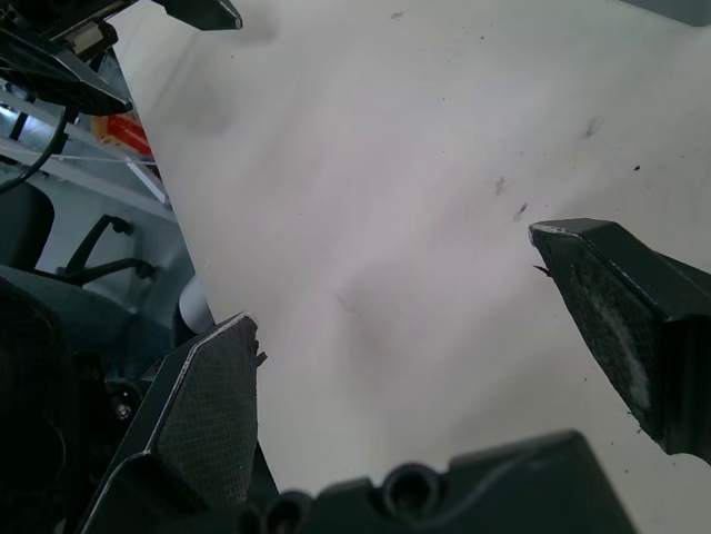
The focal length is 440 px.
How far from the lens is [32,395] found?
16.4 cm

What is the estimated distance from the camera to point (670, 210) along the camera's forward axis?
11.6cm

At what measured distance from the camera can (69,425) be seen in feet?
0.560

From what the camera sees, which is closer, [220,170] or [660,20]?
[660,20]

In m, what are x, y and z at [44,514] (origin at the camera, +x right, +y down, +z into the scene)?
(-0.111, 0.089, 0.154)

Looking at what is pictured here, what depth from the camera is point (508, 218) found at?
0.444 feet

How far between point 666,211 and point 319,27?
0.580ft

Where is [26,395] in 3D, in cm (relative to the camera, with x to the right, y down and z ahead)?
(-12.4, 4.9, 16.1)

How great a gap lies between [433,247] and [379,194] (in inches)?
1.27

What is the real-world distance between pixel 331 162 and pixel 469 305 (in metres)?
0.084

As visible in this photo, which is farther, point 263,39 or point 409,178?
point 263,39

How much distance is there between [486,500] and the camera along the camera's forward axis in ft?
0.151

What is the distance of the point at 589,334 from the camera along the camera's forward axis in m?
0.085

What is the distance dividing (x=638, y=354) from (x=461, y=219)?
81mm

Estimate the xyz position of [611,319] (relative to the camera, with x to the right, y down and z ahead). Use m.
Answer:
(0.043, 0.009, 0.073)

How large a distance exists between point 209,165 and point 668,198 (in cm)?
18.7

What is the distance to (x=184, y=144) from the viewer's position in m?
0.228

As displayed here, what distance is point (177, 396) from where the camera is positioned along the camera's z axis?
0.229 feet

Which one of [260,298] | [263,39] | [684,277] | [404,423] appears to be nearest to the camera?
[684,277]

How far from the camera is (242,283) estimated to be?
178 mm

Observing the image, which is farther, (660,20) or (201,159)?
(201,159)

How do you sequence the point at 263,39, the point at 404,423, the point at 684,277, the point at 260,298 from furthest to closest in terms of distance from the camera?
the point at 263,39 → the point at 260,298 → the point at 404,423 → the point at 684,277

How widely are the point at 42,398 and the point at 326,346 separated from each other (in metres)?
0.116
